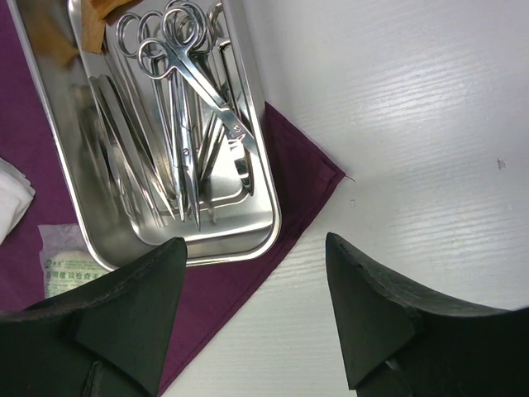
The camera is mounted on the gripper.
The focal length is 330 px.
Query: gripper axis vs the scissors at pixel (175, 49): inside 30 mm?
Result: no
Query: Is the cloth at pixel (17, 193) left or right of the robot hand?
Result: left
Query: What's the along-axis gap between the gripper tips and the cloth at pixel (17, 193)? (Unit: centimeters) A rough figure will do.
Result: 12 cm
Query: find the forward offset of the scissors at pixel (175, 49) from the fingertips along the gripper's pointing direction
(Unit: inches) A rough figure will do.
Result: 6 in
